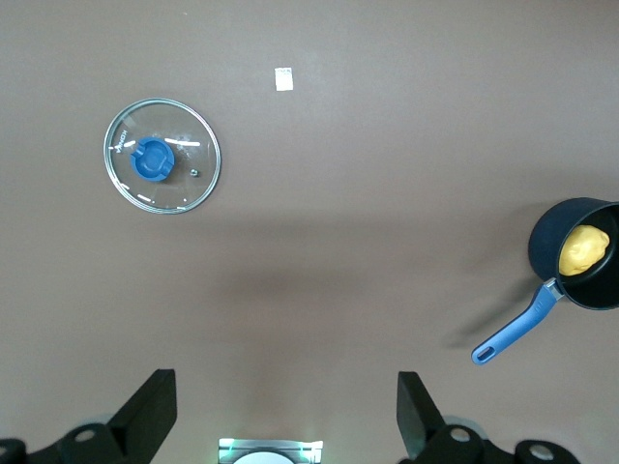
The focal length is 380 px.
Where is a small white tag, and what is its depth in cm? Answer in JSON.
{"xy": [282, 72], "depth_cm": 54.4}
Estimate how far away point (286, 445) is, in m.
0.71
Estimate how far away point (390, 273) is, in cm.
63.0
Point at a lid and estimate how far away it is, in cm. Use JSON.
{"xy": [162, 155], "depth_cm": 51.9}
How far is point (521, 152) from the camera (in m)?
0.59
